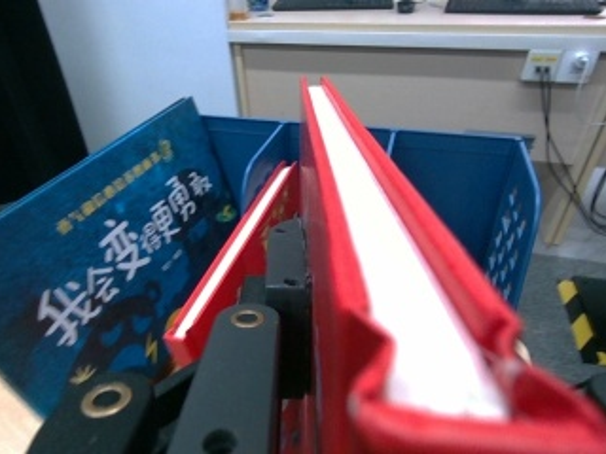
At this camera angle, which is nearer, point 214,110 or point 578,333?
point 578,333

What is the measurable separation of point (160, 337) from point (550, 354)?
1.220m

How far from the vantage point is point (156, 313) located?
10.92 inches

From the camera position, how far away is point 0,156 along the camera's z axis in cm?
153.3

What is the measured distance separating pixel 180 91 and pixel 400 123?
0.829 metres

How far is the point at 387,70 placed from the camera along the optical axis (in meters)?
1.321

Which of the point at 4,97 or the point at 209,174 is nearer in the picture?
the point at 209,174

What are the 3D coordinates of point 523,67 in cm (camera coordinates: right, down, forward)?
(64.2, -46.7, 121.2)

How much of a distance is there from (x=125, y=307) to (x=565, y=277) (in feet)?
5.018

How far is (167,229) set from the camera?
0.948 ft

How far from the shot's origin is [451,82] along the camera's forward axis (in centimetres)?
129.2

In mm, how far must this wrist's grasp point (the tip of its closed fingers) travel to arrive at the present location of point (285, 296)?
25

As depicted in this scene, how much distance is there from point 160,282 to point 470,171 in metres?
0.233

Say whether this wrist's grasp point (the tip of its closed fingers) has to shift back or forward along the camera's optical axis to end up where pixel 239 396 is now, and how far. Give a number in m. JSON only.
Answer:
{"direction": "back", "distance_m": 0.053}

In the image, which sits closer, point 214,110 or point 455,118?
point 455,118

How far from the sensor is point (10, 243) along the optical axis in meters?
0.191

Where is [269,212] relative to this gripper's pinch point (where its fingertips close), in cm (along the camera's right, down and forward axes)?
(-2.7, -1.8, 15.2)

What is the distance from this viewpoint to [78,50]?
155.4 centimetres

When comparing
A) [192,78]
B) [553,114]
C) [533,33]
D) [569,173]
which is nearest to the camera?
[533,33]

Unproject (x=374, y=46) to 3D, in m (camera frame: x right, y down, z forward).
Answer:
(0.220, -0.565, 1.287)

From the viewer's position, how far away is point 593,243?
5.066 feet

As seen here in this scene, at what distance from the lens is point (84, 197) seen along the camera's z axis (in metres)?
0.228

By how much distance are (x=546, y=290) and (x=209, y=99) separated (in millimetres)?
1354

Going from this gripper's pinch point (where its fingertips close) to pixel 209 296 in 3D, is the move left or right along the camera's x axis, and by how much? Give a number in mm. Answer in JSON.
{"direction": "left", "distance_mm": 52}

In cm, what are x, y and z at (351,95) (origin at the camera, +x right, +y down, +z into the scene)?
(16.2, -44.7, 140.1)

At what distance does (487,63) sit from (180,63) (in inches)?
40.61

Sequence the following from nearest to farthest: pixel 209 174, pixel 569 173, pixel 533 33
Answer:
1. pixel 209 174
2. pixel 533 33
3. pixel 569 173
